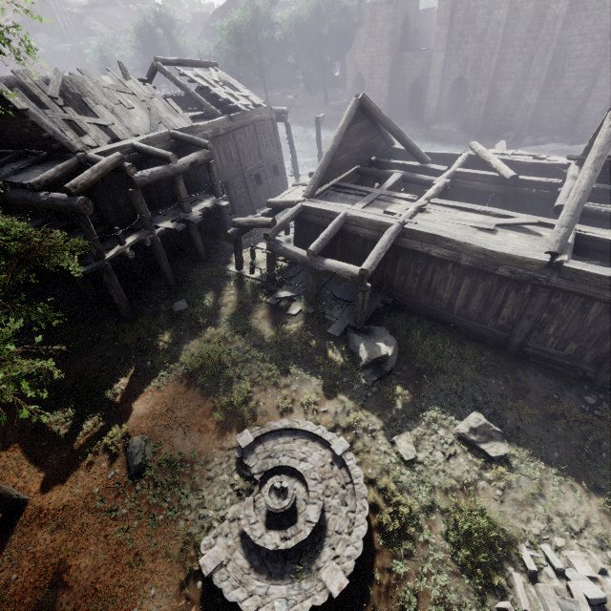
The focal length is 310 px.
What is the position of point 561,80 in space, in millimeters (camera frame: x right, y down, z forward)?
(22130, -19410, 26375)

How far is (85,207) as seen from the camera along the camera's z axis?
10688mm

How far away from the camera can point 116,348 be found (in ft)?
40.0

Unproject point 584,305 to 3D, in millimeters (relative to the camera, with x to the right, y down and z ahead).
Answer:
(8005, 14, 8758)

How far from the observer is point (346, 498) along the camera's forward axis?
24.5ft

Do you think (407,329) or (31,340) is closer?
(407,329)

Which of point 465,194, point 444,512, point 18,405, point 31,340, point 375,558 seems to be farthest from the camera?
point 465,194

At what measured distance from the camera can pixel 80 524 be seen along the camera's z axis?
25.5 feet

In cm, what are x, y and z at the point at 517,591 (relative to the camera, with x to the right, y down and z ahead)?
(439, 591, 632)

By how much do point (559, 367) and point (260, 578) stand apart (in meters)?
10.8

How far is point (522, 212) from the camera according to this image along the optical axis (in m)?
16.3

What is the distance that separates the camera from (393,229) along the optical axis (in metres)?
10.8

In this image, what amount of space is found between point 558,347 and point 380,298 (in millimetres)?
6042

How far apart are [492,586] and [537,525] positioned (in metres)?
1.83

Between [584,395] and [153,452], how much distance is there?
13.2 metres

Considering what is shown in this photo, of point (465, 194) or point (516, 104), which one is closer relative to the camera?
point (465, 194)

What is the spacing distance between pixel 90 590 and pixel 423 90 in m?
45.0

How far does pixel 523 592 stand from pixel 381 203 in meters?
12.3

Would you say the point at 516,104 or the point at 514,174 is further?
the point at 516,104

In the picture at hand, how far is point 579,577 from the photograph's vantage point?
632cm

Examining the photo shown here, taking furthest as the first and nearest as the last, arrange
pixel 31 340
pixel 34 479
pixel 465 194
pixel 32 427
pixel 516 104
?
pixel 516 104 > pixel 465 194 > pixel 31 340 > pixel 32 427 > pixel 34 479

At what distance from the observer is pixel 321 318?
12211mm

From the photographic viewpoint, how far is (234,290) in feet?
46.8
